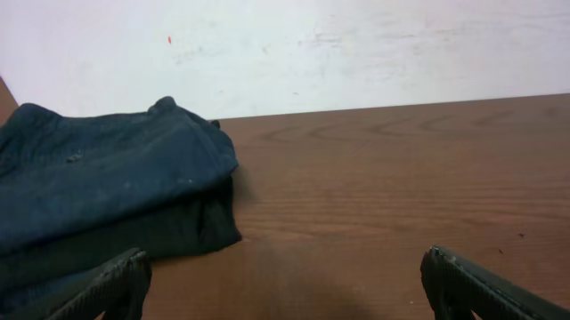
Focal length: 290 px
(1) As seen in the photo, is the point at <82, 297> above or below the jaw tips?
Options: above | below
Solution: below
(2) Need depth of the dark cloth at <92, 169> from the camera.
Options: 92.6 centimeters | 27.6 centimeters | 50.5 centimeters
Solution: 27.6 centimeters
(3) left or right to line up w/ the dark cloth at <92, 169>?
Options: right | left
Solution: left
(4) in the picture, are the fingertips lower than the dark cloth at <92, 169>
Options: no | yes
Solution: yes
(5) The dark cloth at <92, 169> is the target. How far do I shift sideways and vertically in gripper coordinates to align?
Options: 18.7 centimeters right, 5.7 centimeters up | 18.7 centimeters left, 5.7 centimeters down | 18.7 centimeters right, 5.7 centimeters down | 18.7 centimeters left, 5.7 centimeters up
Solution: 18.7 centimeters left, 5.7 centimeters down
